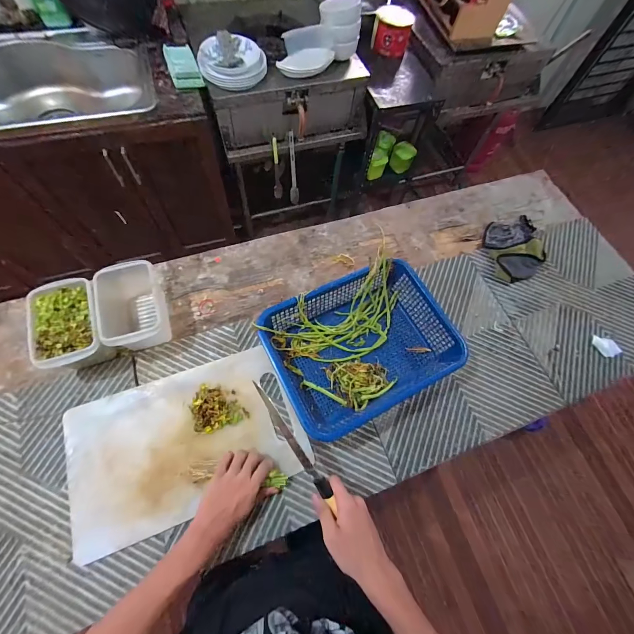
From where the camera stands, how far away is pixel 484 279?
0.743 metres

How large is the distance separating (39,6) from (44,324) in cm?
129.8

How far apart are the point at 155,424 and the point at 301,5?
1692mm

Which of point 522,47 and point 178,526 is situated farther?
point 522,47

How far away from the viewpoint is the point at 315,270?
74.5 centimetres

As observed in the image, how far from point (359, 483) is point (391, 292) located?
0.390 metres

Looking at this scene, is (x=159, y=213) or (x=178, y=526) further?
(x=159, y=213)

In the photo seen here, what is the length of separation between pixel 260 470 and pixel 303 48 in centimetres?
130.0

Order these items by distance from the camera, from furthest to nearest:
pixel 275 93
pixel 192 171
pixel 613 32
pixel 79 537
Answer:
1. pixel 613 32
2. pixel 192 171
3. pixel 275 93
4. pixel 79 537

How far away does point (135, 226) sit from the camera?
4.343 feet

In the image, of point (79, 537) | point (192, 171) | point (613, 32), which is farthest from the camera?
point (613, 32)

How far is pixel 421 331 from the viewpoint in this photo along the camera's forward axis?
0.671 metres

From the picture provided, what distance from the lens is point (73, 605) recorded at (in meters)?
0.472

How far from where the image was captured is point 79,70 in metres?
1.214

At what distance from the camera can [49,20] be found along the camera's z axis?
1118 mm

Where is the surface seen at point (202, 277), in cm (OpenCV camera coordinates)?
(-25.9, -9.0, 71.5)

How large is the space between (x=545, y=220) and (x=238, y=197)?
115.8 cm

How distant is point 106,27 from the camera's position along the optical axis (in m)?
1.130

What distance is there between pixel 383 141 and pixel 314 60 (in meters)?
0.467

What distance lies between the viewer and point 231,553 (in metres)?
0.512

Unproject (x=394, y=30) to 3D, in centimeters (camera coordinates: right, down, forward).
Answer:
(29.7, -109.8, 121.2)

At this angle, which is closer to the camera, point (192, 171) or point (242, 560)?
point (242, 560)

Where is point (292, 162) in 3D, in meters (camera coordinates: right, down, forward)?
(-0.097, -0.619, 1.267)
